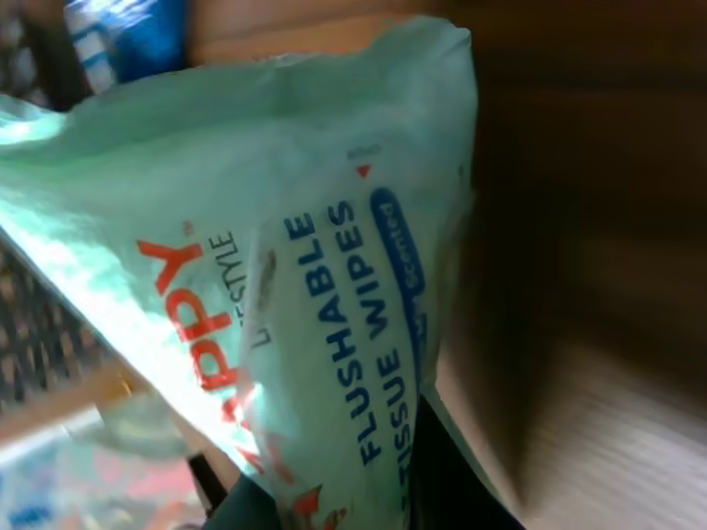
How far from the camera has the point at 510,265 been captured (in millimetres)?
97

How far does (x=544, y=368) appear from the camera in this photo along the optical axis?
0.323 ft

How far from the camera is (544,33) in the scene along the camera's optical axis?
0.076 metres

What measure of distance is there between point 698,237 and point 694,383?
0.077 ft

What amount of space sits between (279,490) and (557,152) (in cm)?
6.8

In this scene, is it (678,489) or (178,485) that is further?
(178,485)

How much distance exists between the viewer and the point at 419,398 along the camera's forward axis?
0.078m

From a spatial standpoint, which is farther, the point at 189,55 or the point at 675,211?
the point at 189,55

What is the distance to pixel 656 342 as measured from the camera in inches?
3.04

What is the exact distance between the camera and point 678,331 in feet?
0.243

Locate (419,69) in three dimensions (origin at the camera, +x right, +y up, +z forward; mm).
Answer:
(13, 38, 94)

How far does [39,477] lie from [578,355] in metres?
1.067

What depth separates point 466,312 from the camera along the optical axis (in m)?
0.112

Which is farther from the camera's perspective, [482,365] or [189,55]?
[189,55]

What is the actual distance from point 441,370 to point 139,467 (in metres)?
1.043

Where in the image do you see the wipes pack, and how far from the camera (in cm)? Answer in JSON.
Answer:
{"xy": [273, 280], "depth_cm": 7.1}

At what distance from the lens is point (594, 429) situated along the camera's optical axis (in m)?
0.093

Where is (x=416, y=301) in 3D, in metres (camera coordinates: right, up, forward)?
(0.010, -0.006, 0.076)
